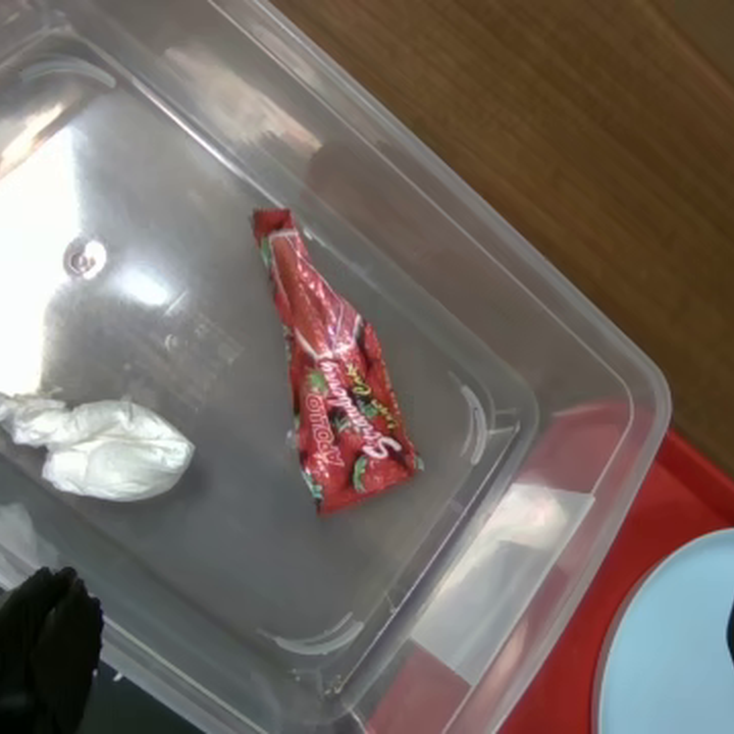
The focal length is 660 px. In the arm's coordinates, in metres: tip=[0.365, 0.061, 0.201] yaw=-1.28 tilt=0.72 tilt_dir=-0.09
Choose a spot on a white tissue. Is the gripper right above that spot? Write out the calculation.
White tissue: pixel (117, 451)
Where the gripper would land: (263, 537)
Offset right in the picture ≈ -0.059 m
Offset up in the picture ≈ 0.032 m
Picture right, in the arm's axes = (cos(yaw), sin(yaw)) = (cos(-1.28), sin(-1.28)) = (0.287, -0.958)
Picture up, in the arm's axes = (-sin(yaw), cos(yaw)) = (0.958, 0.287)
Move = offset right × picture right + offset up × picture up = -0.059 × (0.287, -0.958) + 0.032 × (0.958, 0.287) = (0.014, 0.066) m
New position = tip + move = (0.365, 0.061) + (0.014, 0.066) = (0.379, 0.127) m
Distance to move = √(0.014² + 0.066²) = 0.067 m
Lined up (within 0.02 m)? 0.067 ≥ 0.02, so no
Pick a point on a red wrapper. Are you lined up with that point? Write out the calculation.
Red wrapper: pixel (353, 439)
Where the gripper would land: (263, 537)
Offset right in the picture ≈ 0.036 m
Offset up in the picture ≈ 0.043 m
Picture right, in the arm's axes = (cos(yaw), sin(yaw)) = (cos(-1.28), sin(-1.28)) = (0.287, -0.958)
Picture up, in the arm's axes = (-sin(yaw), cos(yaw)) = (0.958, 0.287)
Move = offset right × picture right + offset up × picture up = 0.036 × (0.287, -0.958) + 0.043 × (0.958, 0.287) = (0.052, -0.022) m
New position = tip + move = (0.365, 0.061) + (0.052, -0.022) = (0.417, 0.039) m
Distance to move = √(0.052² + (-0.022)²) = 0.056 m
Lined up (within 0.02 m)? 0.056 ≥ 0.02, so no
